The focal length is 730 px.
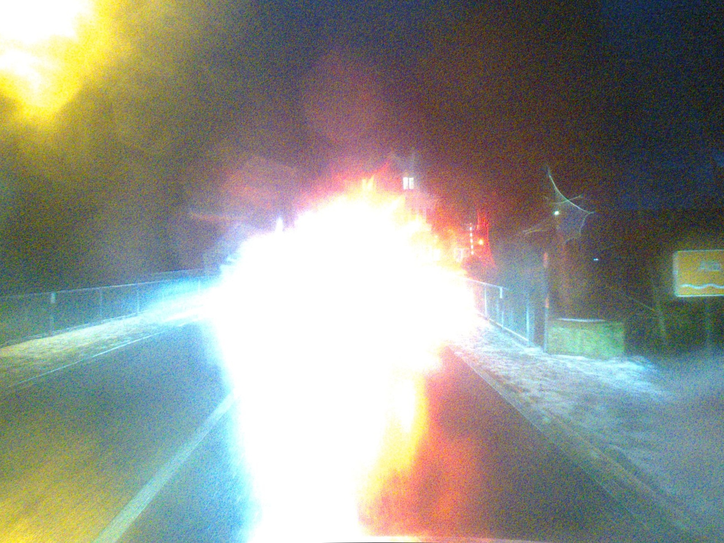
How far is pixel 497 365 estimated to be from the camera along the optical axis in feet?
35.4

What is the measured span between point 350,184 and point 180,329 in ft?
185

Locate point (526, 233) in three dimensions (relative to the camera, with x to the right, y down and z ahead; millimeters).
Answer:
(7203, -1578, 31759)

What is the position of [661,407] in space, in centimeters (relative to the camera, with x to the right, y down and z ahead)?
(309, 134, 745)

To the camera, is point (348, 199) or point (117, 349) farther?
point (348, 199)

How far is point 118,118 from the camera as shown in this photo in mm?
28592

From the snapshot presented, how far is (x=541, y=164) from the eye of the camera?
106 feet

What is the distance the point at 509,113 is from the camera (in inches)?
1367

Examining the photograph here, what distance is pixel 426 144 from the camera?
3519 cm

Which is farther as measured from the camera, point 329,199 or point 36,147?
point 329,199

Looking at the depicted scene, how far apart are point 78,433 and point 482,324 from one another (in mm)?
11896

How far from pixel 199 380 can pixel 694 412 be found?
5910mm

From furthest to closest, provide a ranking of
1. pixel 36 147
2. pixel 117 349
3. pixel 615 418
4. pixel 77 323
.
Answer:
pixel 36 147 > pixel 77 323 > pixel 117 349 > pixel 615 418

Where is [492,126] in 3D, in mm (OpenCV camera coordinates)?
(6206, -6522, 34359)

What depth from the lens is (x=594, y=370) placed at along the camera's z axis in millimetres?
10086

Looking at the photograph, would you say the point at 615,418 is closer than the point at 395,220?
Yes

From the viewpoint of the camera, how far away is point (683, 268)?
9.81m

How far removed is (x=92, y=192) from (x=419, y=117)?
1627 centimetres

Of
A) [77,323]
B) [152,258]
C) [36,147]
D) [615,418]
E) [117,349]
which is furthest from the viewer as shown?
[152,258]

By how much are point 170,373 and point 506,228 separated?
22.7 meters

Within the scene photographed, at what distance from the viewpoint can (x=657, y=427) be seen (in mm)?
6642

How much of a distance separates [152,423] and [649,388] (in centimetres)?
563

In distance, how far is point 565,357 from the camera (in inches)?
457
